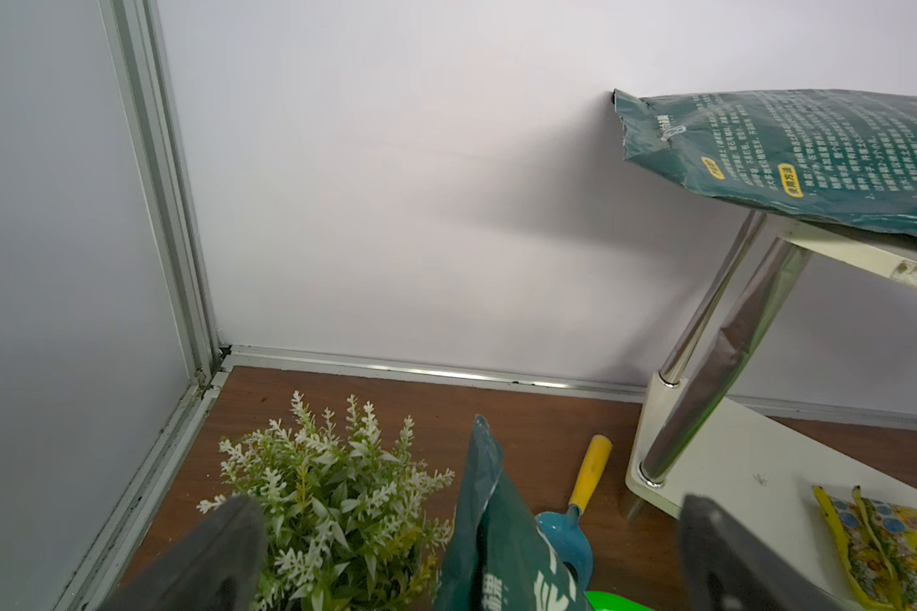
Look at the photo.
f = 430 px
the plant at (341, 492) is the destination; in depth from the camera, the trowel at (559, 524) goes closer
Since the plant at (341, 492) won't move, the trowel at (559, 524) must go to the left in the image to meet it.
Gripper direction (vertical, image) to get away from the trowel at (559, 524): up.
